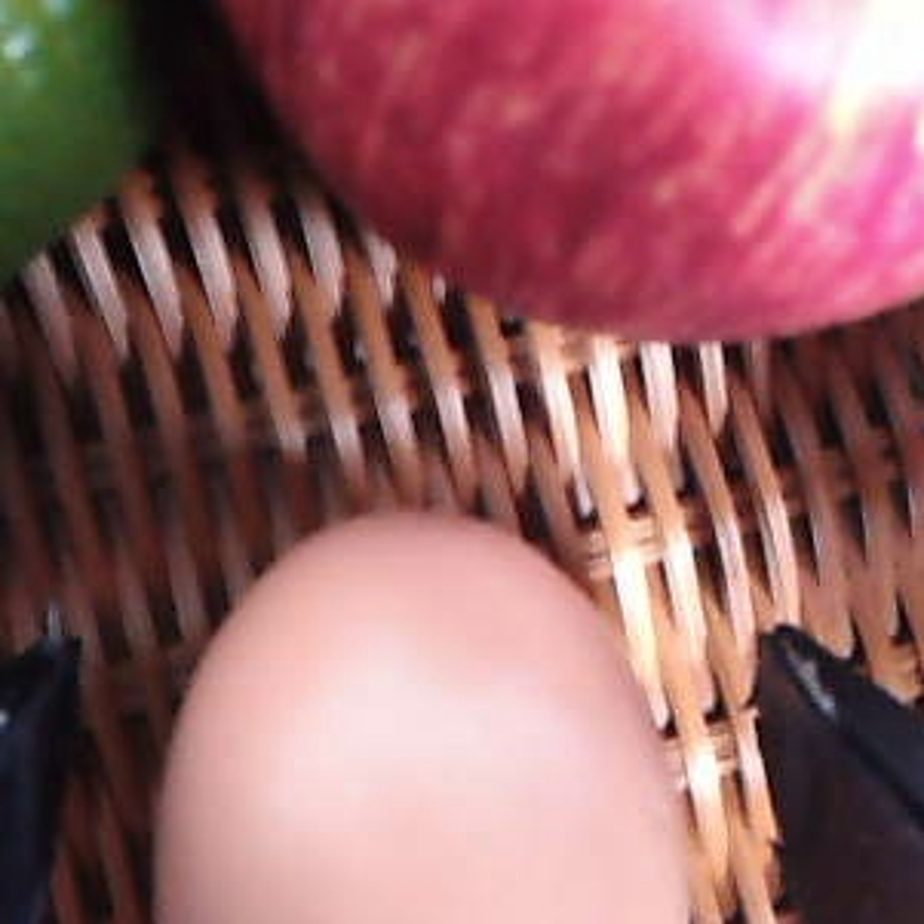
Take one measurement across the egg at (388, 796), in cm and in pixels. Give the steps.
Physical size ≈ 4.1 cm
Edge pixels: (161, 796), (676, 796)
Size in pixels = 676 - 161 = 515 px
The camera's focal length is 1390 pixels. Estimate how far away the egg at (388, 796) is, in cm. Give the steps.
Depth = focal length × physical size / size in pixels = 1390 × 4.1 / 515 = 11.1 cm
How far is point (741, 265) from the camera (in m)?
0.08
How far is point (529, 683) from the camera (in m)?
0.11
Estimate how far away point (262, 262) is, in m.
0.14
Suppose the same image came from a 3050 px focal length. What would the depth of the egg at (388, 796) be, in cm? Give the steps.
Depth = focal length × physical size / size in pixels = 3050 × 4.1 / 515 = 24.3 cm
